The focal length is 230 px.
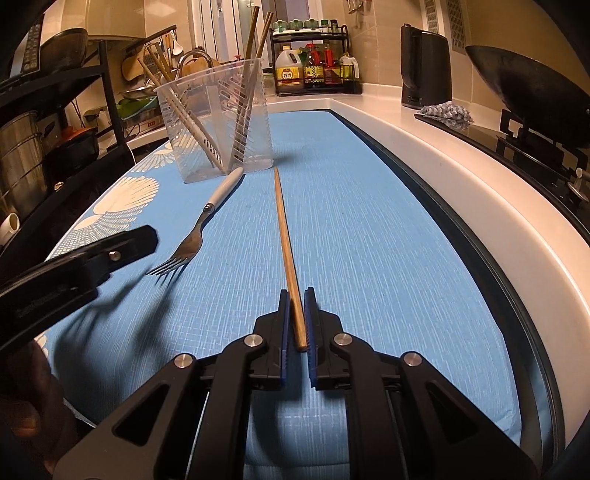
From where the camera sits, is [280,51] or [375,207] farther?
[280,51]

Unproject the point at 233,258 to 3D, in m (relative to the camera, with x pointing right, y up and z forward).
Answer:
(-0.046, -0.012, 0.163)

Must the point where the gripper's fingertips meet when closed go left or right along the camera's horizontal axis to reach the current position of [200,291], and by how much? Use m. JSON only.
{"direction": "left", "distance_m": 0.064}

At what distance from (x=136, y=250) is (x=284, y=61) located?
3.737ft

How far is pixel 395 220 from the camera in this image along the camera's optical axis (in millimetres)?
180

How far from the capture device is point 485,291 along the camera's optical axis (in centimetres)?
11.1

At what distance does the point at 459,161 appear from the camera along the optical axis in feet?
0.49

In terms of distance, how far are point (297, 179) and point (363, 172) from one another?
0.269ft

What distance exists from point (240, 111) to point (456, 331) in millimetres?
310

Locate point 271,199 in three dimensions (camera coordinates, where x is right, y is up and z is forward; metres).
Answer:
(-0.023, 0.042, 0.224)

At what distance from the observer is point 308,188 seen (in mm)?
236

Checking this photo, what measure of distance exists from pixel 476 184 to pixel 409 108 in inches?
19.80

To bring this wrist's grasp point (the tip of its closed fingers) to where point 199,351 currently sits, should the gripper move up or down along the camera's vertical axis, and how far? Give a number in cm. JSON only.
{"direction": "down", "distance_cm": 2.4}

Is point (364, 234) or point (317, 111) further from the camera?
point (317, 111)

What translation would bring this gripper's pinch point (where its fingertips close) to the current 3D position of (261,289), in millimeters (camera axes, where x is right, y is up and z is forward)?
(-22, 6, 10)

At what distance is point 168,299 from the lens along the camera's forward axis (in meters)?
0.14

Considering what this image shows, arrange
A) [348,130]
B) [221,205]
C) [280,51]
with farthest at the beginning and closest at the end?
[280,51]
[348,130]
[221,205]

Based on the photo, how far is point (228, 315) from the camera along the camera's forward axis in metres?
0.12

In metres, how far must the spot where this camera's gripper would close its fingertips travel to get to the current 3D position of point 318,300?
0.01

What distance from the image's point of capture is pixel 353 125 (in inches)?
17.17

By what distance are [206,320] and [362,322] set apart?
0.297 ft

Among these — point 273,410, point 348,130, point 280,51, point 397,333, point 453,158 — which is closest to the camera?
point 273,410

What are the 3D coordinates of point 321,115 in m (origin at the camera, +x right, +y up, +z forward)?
(0.079, 0.371, 0.590)

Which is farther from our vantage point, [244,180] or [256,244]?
[244,180]

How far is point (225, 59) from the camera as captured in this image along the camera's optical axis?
0.98m

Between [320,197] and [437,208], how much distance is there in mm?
115

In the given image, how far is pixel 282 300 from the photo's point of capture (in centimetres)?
11.1
